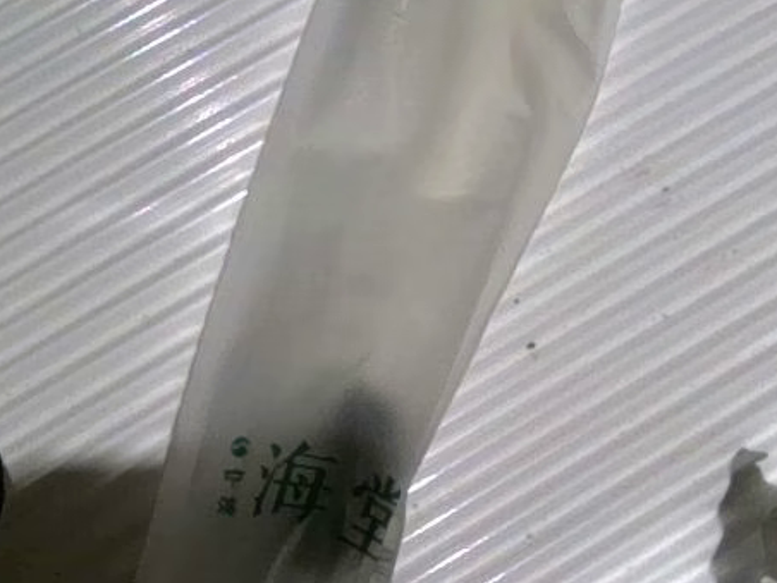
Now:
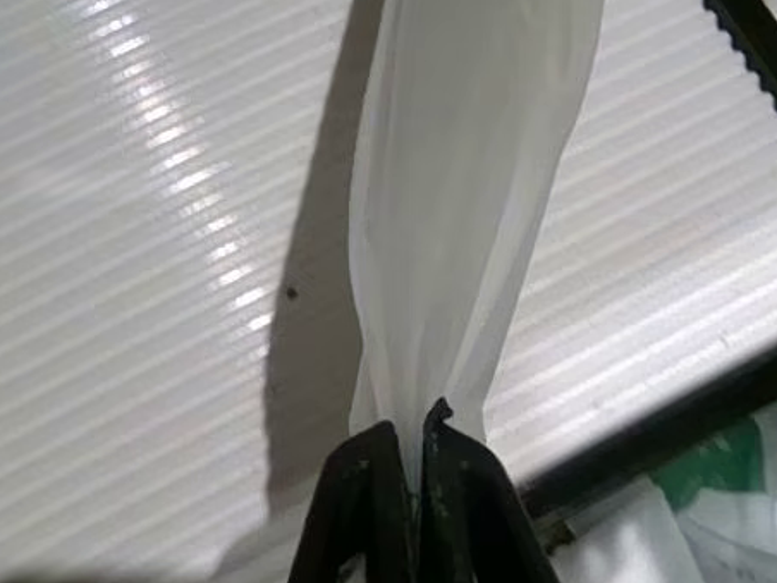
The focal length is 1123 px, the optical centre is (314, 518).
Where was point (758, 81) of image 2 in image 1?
out of view
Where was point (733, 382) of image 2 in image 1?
out of view
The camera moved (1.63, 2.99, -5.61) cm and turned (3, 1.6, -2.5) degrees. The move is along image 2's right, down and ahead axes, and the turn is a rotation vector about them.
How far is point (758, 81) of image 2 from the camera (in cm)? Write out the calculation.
In image 1: out of view, so can't triangulate
Depth by eye ~ 22.5 cm
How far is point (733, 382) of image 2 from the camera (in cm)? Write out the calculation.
In image 1: out of view, so can't triangulate
Depth by eye ~ 20.4 cm
